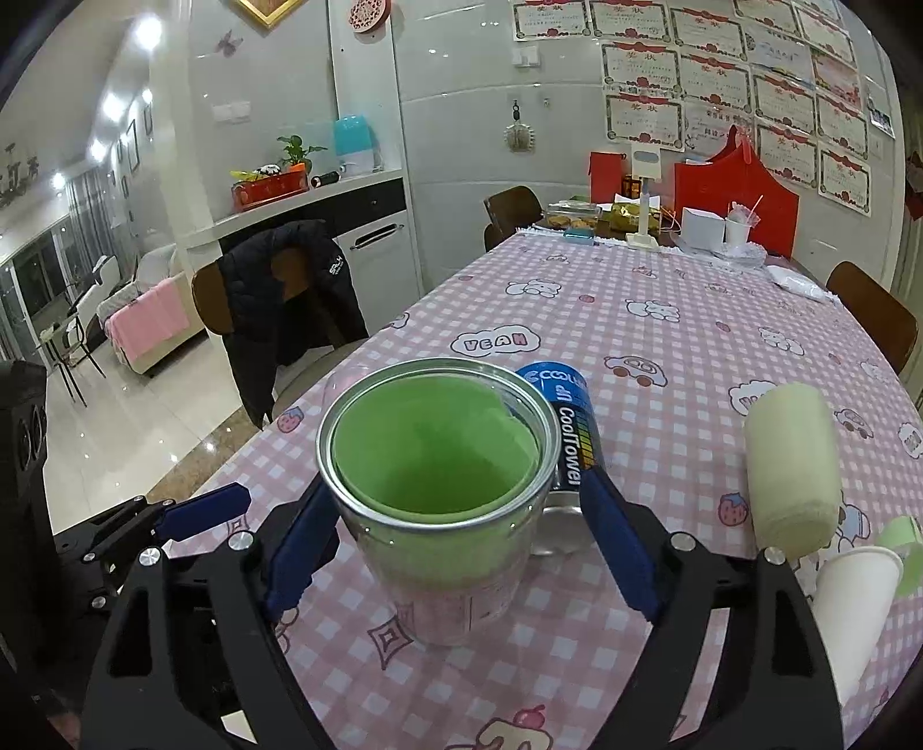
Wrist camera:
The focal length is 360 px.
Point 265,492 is 0.0 in above the table.
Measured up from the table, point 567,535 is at 1.4 in.
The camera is 8.0 in above the table.
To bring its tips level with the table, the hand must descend 3.8 in.
